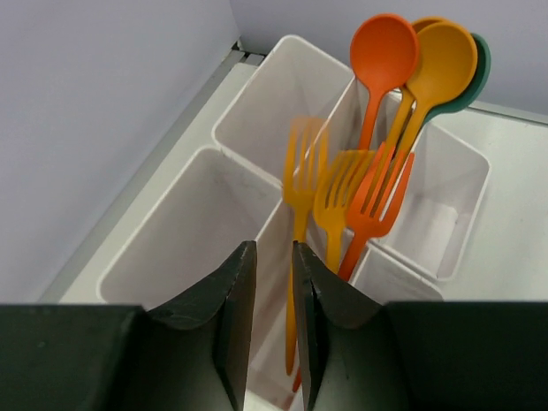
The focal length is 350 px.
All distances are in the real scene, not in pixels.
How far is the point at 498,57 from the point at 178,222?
13.22 inches

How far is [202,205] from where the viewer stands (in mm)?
201

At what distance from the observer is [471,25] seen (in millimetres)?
316

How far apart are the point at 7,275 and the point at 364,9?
0.42m

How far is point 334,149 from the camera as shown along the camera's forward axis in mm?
225

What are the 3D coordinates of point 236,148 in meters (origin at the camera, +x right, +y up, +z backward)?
(-0.023, 0.036, -0.217)

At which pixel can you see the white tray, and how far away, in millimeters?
(276, 89), 233 millimeters

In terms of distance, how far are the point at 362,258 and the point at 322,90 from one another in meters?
0.13

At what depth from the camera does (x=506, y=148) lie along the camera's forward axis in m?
0.30

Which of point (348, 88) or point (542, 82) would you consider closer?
point (348, 88)

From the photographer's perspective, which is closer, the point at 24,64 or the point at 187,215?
the point at 187,215

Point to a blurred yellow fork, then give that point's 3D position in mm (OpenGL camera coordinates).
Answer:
(302, 168), at (16, 20, -189)

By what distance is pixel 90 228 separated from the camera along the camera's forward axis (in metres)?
0.35

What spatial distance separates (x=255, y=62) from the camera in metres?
0.45

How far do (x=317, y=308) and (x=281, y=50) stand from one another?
7.35 inches

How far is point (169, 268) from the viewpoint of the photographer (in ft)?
0.64

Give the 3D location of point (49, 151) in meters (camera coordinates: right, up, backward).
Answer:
(-0.191, 0.046, -0.293)

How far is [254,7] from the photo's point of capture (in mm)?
417

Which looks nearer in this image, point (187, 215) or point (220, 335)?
point (220, 335)
